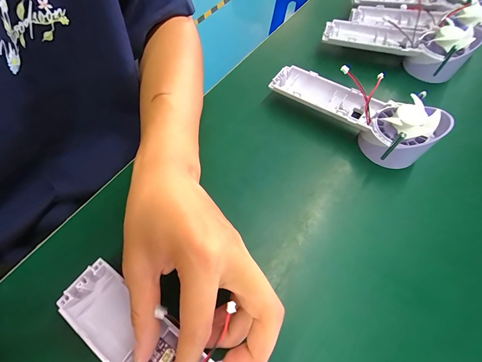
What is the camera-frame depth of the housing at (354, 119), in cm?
28.0
